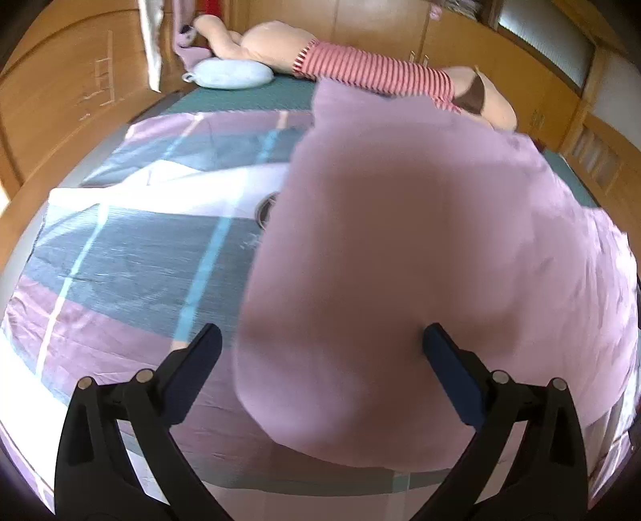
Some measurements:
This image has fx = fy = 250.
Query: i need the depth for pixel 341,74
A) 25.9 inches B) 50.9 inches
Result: A) 25.9 inches
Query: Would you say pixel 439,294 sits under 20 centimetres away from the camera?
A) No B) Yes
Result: B) Yes
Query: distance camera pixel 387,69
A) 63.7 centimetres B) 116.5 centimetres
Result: A) 63.7 centimetres
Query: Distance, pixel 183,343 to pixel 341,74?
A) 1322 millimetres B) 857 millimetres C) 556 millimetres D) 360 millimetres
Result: B) 857 millimetres
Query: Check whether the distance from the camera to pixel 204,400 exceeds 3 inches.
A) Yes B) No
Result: A) Yes
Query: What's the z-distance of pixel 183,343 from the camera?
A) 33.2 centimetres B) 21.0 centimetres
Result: B) 21.0 centimetres
